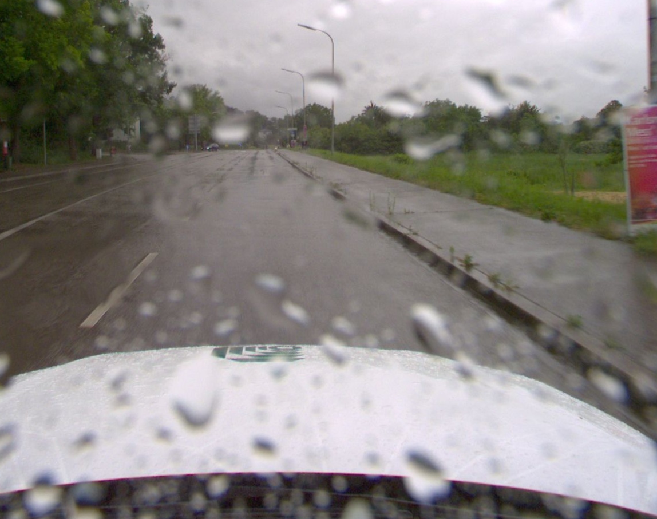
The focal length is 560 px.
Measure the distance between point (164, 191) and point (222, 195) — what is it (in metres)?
2.48

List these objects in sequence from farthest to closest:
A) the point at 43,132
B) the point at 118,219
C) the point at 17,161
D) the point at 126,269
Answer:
the point at 43,132 → the point at 17,161 → the point at 118,219 → the point at 126,269

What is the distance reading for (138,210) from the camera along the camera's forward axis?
38.0 ft

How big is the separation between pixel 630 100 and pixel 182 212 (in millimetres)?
8038

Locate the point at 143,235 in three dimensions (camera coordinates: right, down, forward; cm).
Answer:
(-299, -35, 866)

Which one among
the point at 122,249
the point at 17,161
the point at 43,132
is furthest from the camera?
the point at 43,132

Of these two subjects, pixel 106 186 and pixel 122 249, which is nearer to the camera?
pixel 122 249

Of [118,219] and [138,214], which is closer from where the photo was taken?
[118,219]

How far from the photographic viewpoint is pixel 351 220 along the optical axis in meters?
10.4

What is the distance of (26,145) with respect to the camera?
115 ft

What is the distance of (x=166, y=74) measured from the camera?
172ft

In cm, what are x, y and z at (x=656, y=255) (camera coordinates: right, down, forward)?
(356, -12, 694)

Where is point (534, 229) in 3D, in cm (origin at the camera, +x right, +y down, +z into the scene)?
(283, -49, 849)

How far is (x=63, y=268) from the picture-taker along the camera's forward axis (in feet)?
21.2

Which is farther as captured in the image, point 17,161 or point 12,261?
point 17,161

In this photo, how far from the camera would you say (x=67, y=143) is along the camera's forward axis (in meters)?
44.5

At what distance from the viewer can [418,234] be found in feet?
27.4

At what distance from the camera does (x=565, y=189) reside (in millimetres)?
10642

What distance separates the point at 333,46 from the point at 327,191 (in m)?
22.3

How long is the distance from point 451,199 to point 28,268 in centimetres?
847

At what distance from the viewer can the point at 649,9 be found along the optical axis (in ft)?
23.0

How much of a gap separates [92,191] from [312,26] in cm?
2333

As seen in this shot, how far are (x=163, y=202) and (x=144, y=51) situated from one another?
41466 mm
